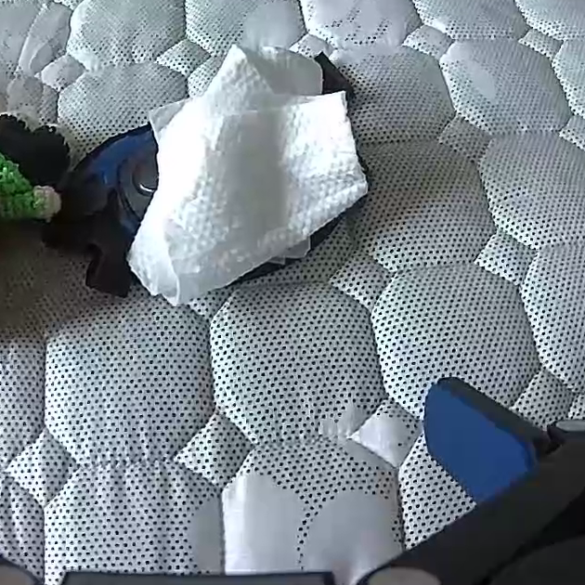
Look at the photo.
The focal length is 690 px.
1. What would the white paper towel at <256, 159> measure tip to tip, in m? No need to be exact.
It's about 0.11 m long.
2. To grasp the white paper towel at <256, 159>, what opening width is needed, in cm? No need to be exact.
Just about 8 cm.
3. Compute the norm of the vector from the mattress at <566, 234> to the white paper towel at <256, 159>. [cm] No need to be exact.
Best guess: 16 cm.
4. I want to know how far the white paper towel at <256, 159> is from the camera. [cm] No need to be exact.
It's roughly 29 cm from the lens.
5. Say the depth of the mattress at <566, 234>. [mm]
It's roughly 301 mm from the lens.
